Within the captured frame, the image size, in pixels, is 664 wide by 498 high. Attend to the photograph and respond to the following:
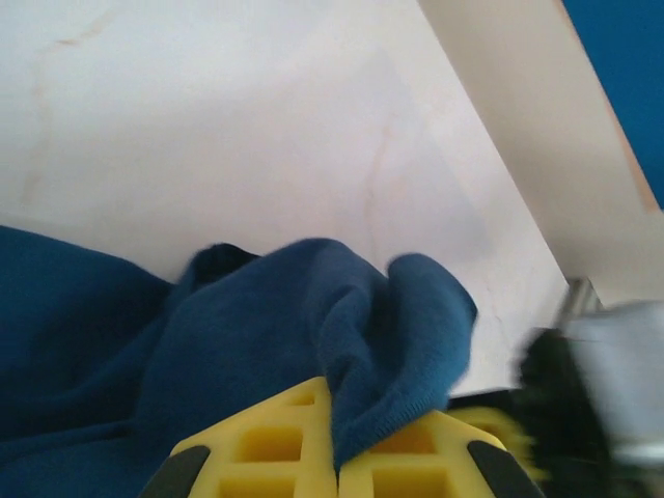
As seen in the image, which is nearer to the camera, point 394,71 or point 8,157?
point 8,157

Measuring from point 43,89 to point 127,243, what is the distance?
0.103 metres

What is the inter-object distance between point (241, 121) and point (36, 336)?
20.2cm

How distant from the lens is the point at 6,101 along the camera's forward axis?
0.227m

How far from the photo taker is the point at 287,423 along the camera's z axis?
7.1cm

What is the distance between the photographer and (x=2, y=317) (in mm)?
187

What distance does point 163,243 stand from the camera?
261 mm

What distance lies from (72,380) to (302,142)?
24.2 centimetres

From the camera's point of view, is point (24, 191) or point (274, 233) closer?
point (24, 191)

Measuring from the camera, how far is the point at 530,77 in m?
0.561

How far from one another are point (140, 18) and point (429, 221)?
12.24 inches

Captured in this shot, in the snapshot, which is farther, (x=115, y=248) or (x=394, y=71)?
(x=394, y=71)

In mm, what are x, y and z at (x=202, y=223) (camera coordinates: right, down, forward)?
(-89, -17, 280)

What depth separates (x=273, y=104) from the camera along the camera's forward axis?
34.4 centimetres

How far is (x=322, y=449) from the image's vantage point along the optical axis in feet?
0.206

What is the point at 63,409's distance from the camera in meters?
0.188

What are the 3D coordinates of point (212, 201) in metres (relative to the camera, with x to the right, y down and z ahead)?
(-0.085, -0.033, 0.288)
